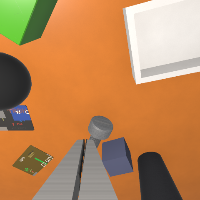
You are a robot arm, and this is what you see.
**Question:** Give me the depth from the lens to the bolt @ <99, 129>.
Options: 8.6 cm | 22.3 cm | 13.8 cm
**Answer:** 22.3 cm

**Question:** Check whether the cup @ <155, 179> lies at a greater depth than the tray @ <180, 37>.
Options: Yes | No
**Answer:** Yes

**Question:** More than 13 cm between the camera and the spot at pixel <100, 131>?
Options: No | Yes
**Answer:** Yes

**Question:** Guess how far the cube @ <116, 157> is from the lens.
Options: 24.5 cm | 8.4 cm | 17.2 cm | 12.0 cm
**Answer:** 24.5 cm

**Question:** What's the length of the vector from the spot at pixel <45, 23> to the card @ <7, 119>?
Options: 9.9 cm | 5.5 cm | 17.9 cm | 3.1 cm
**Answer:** 17.9 cm

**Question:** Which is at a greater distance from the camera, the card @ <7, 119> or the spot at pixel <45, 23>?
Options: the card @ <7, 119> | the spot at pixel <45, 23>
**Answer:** the card @ <7, 119>

